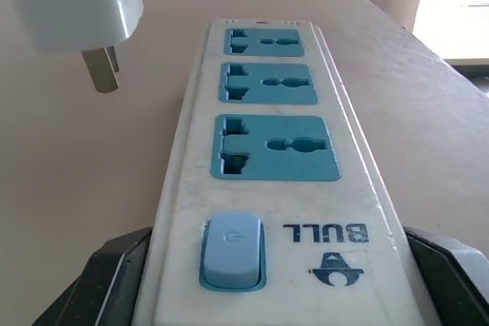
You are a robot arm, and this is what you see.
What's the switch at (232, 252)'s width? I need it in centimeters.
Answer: It's about 1.1 centimeters across.
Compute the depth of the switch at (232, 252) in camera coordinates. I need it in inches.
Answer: Somewhere near 3.2 inches.
